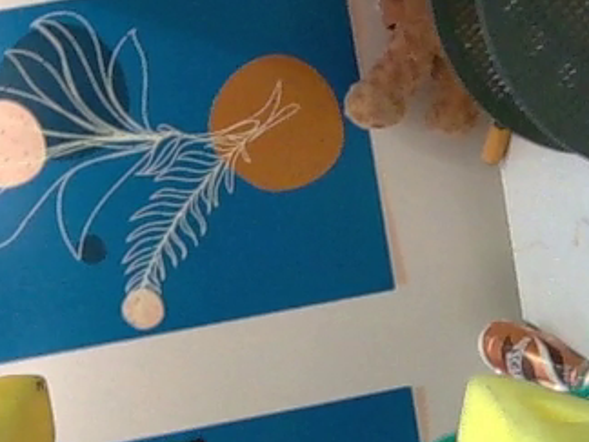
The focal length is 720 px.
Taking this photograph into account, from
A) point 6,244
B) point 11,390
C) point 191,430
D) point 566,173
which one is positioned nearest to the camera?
point 11,390

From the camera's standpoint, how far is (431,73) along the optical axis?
794mm

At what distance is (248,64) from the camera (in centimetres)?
83.7

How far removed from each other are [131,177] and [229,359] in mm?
251

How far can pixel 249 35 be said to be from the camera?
832mm

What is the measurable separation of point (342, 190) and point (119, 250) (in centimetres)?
27.8

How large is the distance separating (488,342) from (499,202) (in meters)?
0.183

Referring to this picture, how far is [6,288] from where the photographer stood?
84.0cm

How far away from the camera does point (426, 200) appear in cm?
88.5

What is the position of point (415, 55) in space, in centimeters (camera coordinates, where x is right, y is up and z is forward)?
(12.6, 17.3, 74.4)

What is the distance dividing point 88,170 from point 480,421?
79.3 cm

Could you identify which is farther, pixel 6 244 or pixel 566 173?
pixel 6 244

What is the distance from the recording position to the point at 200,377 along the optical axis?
883 millimetres

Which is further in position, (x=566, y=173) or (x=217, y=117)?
(x=217, y=117)

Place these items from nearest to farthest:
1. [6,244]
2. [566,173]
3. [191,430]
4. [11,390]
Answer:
[11,390]
[566,173]
[6,244]
[191,430]

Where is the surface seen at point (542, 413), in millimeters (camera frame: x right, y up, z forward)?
(27, -21, 83)

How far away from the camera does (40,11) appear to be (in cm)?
80.1

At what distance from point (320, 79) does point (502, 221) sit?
0.936 ft

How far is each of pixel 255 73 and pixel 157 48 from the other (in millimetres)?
120

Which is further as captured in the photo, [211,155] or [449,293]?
[449,293]

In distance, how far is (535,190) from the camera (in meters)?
0.748

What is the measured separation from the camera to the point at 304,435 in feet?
2.986

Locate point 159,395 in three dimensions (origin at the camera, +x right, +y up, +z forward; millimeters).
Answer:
(-165, -210, 880)
